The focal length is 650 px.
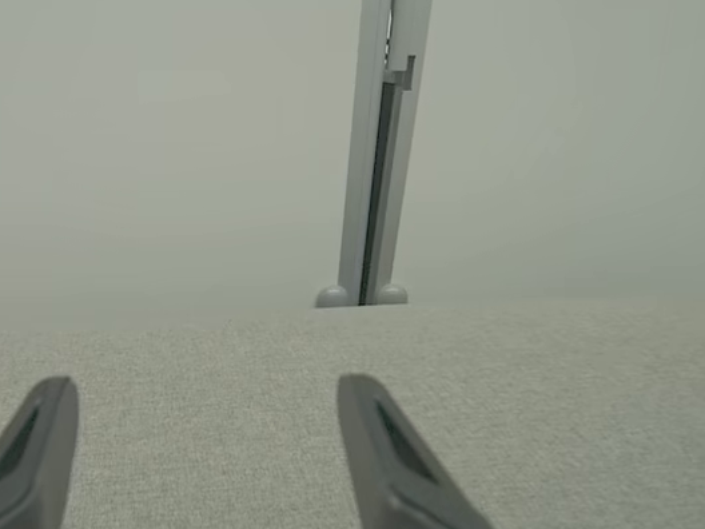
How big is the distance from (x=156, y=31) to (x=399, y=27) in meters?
0.259

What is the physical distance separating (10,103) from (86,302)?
242 mm

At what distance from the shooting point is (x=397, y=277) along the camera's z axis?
860mm

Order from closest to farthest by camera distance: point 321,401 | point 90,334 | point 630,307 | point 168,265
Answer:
point 321,401 → point 90,334 → point 630,307 → point 168,265

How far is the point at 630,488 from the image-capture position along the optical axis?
30.8cm

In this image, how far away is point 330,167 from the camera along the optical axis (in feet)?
2.584

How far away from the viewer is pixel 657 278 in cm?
95.1

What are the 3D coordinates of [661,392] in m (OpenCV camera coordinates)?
(0.171, 0.073, 0.395)

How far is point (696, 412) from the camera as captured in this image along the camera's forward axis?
1.241ft

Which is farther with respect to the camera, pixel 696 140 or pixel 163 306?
pixel 696 140

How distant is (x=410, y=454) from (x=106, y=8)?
690mm

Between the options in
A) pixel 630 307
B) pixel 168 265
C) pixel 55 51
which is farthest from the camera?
pixel 168 265

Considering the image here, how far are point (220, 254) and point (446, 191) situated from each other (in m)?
0.279

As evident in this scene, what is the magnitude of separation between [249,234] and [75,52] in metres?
0.275

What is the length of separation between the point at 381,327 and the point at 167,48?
16.47 inches

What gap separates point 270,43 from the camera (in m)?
0.721

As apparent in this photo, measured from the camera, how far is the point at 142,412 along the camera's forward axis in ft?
1.081

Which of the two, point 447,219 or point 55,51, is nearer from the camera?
point 55,51

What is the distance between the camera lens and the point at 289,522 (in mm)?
263

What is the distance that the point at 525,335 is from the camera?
458mm

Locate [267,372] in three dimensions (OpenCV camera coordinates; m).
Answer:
(-0.049, 0.064, 0.384)

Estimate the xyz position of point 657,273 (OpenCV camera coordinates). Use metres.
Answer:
(0.396, 0.016, 0.947)

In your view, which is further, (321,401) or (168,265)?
(168,265)
